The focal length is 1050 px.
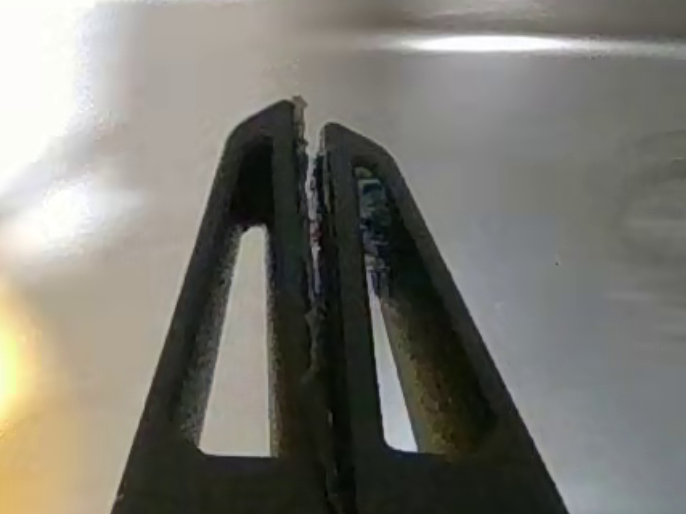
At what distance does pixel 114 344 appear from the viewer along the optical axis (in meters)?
0.34

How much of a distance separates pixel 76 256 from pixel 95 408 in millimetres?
51

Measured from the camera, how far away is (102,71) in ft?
1.15

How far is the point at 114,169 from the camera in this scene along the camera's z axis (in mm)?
347

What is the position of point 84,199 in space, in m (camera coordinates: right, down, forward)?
(-0.088, -0.019, 0.344)

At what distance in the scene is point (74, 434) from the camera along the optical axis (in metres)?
0.33

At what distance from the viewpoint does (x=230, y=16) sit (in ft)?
1.19

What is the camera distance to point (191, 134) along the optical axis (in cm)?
35.4

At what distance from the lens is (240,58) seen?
36.0 centimetres

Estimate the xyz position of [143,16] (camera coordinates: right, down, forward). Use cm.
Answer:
(-7.0, -8.4, 35.6)

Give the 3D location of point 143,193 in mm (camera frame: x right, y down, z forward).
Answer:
(-68, -22, 348)

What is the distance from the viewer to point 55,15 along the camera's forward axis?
35.1 centimetres

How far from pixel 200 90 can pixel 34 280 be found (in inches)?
3.38

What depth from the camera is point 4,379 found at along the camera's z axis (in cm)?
33.3
